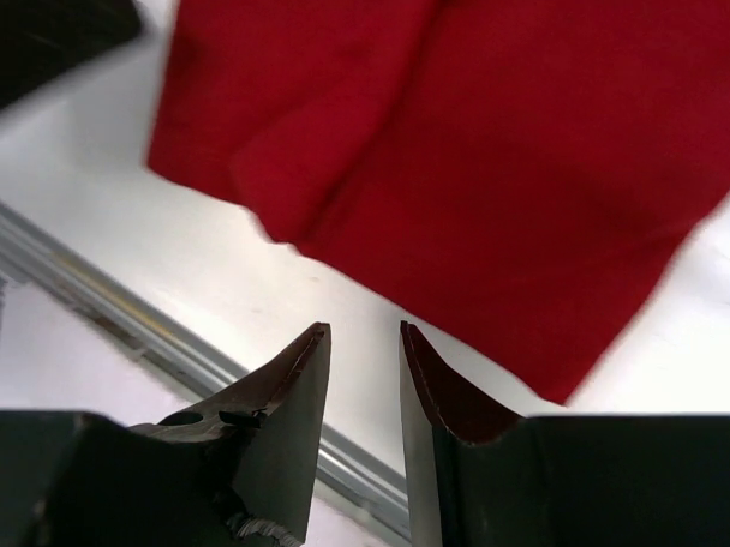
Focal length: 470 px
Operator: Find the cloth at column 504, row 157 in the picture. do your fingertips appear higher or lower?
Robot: Lower
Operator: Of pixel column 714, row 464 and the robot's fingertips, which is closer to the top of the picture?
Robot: The robot's fingertips
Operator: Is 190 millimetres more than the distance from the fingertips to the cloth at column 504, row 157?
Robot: Yes
